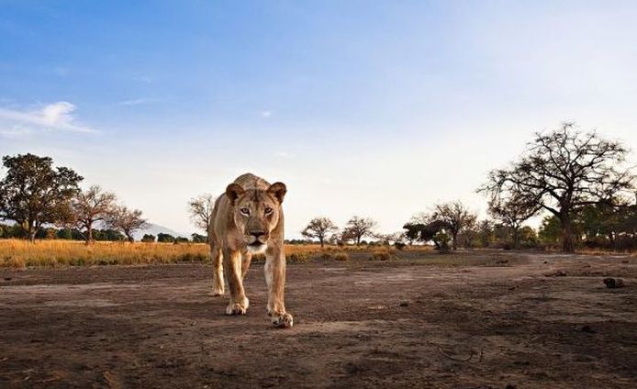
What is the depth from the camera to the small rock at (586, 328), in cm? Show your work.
Edges: (576, 327), (596, 331)
Real size parallel to the image plane: about 23.3 cm
Size in the image = sqrt((596 - 576)^2 + (331 - 327)^2) = 20 px
Focal length: about 490 px
Depth = focal length * real size / size in the image = 490 * 23.3 / 20 = 570.9 cm
